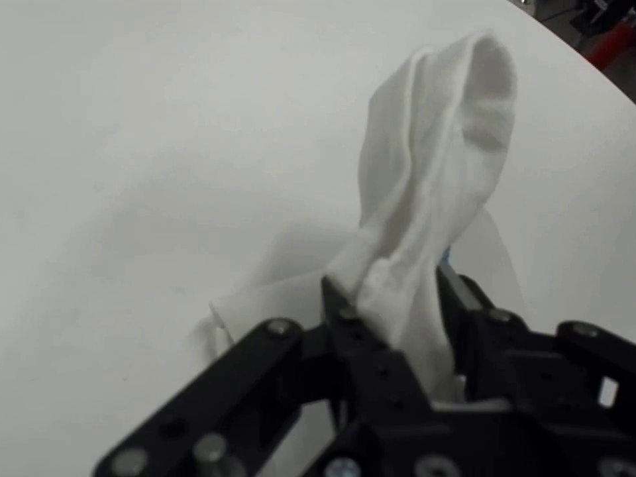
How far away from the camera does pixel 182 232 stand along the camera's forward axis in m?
0.272

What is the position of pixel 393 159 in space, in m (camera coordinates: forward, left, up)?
(0.156, -0.024, 0.025)

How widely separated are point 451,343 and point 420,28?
0.309 metres

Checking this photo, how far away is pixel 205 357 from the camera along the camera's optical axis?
241 mm

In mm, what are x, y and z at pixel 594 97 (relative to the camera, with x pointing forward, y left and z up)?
(373, -208, 107)

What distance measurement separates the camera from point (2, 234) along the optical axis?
25.8 centimetres

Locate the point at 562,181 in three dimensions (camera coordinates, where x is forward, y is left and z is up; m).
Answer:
(0.330, -0.163, 0.038)

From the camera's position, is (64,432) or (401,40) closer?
(64,432)

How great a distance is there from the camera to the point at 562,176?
1.088 ft

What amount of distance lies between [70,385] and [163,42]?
0.238m

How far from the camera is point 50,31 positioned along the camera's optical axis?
334 mm

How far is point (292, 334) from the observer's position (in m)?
0.118

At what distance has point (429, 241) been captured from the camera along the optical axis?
146 mm

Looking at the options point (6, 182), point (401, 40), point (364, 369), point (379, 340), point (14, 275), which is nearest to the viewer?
point (364, 369)

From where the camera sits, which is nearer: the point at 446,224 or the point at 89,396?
the point at 446,224

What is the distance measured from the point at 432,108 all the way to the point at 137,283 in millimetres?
179

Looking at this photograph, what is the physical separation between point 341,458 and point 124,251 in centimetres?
21.1

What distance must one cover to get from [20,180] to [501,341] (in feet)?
0.891

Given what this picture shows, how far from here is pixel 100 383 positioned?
228mm

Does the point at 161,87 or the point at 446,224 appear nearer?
the point at 446,224

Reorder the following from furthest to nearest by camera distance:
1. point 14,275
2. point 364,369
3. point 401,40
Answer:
point 401,40 → point 14,275 → point 364,369

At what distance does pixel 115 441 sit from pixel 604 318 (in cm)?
26.9

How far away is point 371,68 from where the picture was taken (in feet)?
1.166
